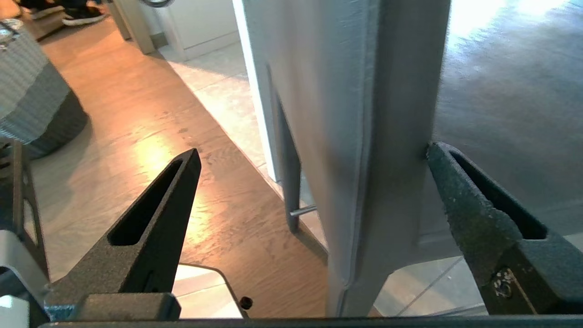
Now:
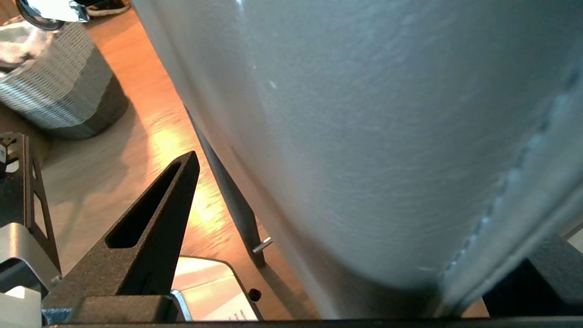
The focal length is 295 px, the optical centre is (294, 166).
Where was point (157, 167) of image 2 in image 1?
[106, 193]
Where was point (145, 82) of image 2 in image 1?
[107, 99]
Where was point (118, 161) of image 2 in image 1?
[64, 185]
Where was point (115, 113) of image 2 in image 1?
[69, 131]
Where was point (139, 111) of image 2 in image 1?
[96, 130]
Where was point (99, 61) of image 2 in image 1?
[52, 78]
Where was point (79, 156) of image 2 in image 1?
hidden
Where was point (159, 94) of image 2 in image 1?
[119, 112]
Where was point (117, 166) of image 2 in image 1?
[62, 191]
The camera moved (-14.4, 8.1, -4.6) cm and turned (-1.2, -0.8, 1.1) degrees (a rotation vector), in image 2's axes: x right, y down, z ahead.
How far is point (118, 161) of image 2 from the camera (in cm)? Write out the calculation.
In image 1: (64, 185)
Lens distortion: small
Corrected for the turn = (64, 185) rotated by (1.2, 0.8, -1.1) degrees = (71, 183)
Parallax in x = 71 - 118 = -47 px
Pixels from centre = 71 - 294 = -223 px
Depth = (focal length * move right - pixels from centre * move ahead) / parallax = (295 * (-14.4) - (-223) * (-4.6)) / (-47) = (-4248 - 1025.8) / (-47) = -5273.8 / (-47) = 112.2 cm
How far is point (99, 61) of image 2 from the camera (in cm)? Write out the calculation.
In image 1: (52, 78)
Lens distortion: too large to triangulate
Depth by eye ~ 120.0 cm
